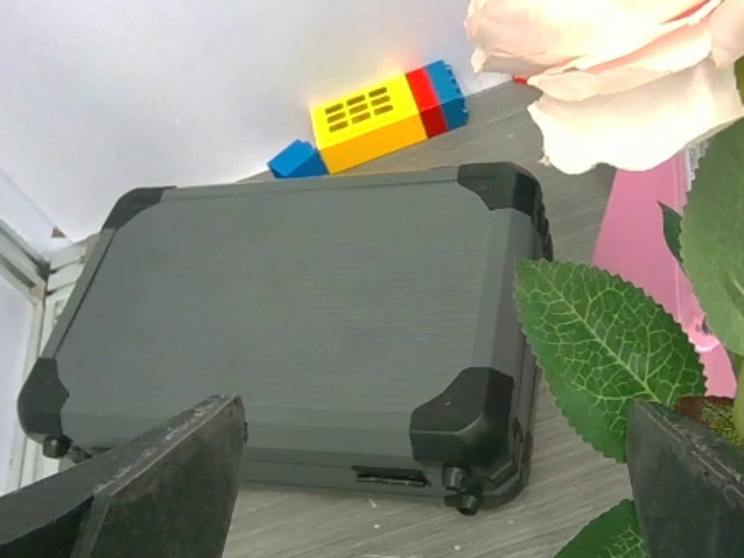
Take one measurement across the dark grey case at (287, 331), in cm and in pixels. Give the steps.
Real size ≈ 21.1 cm
Edges: (267, 481), (309, 180)
Size in pixels = √((309 − 267)² + (481 − 180)²) = 304 px
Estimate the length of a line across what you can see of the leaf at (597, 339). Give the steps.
Real size ≈ 2.6 cm
Edges: (550, 381), (648, 296)
Size in pixels = √((648 − 550)² + (381 − 296)²) = 130 px
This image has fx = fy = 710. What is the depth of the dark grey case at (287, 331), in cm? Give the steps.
Distance = focal length × real size ÷ size in pixels = 710 × 21.1 ÷ 304 = 49.3 cm
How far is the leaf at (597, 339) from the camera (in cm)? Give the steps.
Distance = focal length × real size ÷ size in pixels = 710 × 2.6 ÷ 130 = 14.2 cm
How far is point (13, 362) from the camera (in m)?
0.676
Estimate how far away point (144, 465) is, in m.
0.103
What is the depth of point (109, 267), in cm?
51.5
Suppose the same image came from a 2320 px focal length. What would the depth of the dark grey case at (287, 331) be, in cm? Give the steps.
Distance = focal length × real size ÷ size in pixels = 2320 × 21.1 ÷ 304 = 161.0 cm
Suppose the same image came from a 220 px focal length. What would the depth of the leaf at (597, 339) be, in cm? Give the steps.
Distance = focal length × real size ÷ size in pixels = 220 × 2.6 ÷ 130 = 4.4 cm
